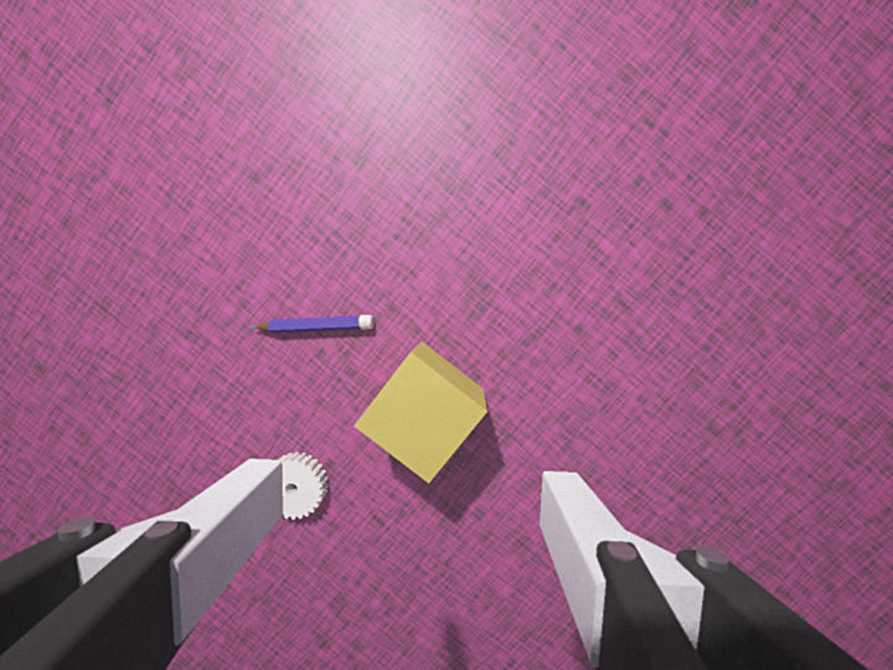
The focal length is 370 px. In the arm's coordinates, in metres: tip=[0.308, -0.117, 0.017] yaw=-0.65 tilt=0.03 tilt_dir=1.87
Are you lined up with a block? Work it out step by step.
Block: at (424, 412)
Spot straight below the gripper: (439, 391)
Error right in the picture ≈ -0.008 m
Error up in the picture ≈ -0.012 m
Picture right, in the arm's axes = (cos(yaw), sin(yaw)) = (cos(-0.65), sin(-0.65)) = (0.796, -0.605)
Picture up, in the arm's axes = (-sin(yaw), cos(yaw)) = (0.605, 0.796)
Move = error right · picture right + error up · picture up = -0.008 · (0.796, -0.605) + (-0.012) · (0.605, 0.796) = (-0.014, -0.005) m
Target = tip + move = (0.308, -0.117) + (-0.014, -0.005) = (0.294, -0.122) m
Distance to move = √((-0.014)² + (-0.005)²) = 0.015 m
Lined up (within 0.02 m)? 0.015 < 0.02, so yes
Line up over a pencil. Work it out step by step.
Pencil: at (316, 324)
Spot straight below the gripper: (439, 391)
Error right in the picture ≈ -0.089 m
Error up in the picture ≈ 0.031 m
Picture right, in the arm's axes = (cos(yaw), sin(yaw)) = (cos(-0.65), sin(-0.65)) = (0.796, -0.605)
Picture up, in the arm's axes = (-sin(yaw), cos(yaw)) = (0.605, 0.796)
Move = error right · picture right + error up · picture up = -0.089 · (0.796, -0.605) + 0.031 · (0.605, 0.796) = (-0.052, 0.079) m
Target = tip + move = (0.308, -0.117) + (-0.052, 0.079) = (0.256, -0.038) m
Distance to move = √((-0.052)² + 0.079²) = 0.095 m
Lined up before moving (within 0.02 m)? 0.095 ≥ 0.02, so no
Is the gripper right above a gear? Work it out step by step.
Gear: at (306, 483)
Spot straight below the gripper: (439, 391)
Error right in the picture ≈ -0.095 m
Error up in the picture ≈ -0.083 m
Picture right, in the arm's axes = (cos(yaw), sin(yaw)) = (cos(-0.65), sin(-0.65)) = (0.796, -0.605)
Picture up, in the arm's axes = (-sin(yaw), cos(yaw)) = (0.605, 0.796)
Move = error right · picture right + error up · picture up = -0.095 · (0.796, -0.605) + (-0.083) · (0.605, 0.796) = (-0.126, -0.009) m
Target = tip + move = (0.308, -0.117) + (-0.126, -0.009) = (0.182, -0.126) m
Distance to move = √((-0.126)² + (-0.009)²) = 0.126 m
Lined up (within 0.02 m)? 0.126 ≥ 0.02, so no
